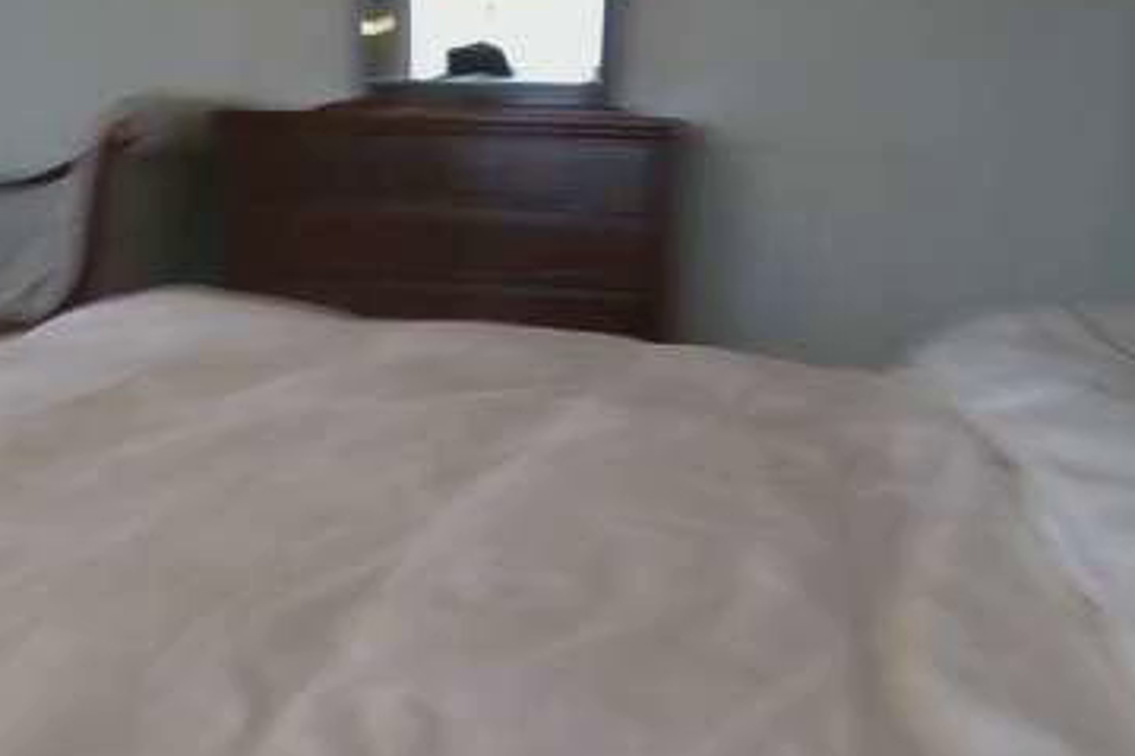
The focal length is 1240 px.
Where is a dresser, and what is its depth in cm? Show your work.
Pixel: (409, 213)
Opposite edges: (220, 194), (671, 227)
Apparent size = √((671 - 220)² + (227 - 194)²) = 452 px
True size ≈ 114.1 cm
Distance from the camera = focal length × true size / apparent size = 1240 × 114.1 / 452 = 313.0 cm
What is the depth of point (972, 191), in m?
3.214
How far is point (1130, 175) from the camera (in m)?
3.129
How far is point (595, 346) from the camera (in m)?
1.472
